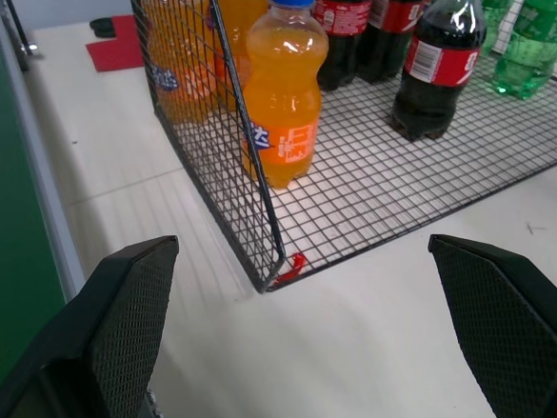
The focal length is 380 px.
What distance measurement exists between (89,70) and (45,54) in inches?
3.09

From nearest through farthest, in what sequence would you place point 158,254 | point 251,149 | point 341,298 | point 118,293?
point 118,293
point 158,254
point 251,149
point 341,298

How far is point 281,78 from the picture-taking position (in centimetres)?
25.2

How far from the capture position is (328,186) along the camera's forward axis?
1.077 feet

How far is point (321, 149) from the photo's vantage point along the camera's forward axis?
0.364 meters

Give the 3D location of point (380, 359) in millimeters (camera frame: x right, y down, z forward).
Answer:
(60, 89, 221)

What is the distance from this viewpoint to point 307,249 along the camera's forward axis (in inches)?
10.88

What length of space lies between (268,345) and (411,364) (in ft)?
0.280

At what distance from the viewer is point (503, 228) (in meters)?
0.302

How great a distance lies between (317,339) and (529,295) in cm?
17.4

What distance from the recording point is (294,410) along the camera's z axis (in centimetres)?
19.9

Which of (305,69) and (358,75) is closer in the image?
(305,69)

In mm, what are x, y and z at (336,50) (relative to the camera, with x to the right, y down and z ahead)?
(60, -165, 390)

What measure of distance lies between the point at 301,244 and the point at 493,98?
0.331m

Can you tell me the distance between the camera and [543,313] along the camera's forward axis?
6.4 centimetres

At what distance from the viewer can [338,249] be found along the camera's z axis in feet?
0.915

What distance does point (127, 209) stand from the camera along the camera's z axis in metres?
0.297

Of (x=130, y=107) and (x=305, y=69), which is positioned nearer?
(x=305, y=69)

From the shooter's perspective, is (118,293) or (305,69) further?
(305,69)

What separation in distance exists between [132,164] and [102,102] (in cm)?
11.5

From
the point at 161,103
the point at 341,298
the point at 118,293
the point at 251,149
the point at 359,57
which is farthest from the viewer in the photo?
the point at 359,57

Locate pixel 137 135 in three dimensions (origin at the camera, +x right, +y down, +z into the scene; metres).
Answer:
(-0.138, -0.072, 0.363)

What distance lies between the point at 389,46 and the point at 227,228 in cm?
28.3
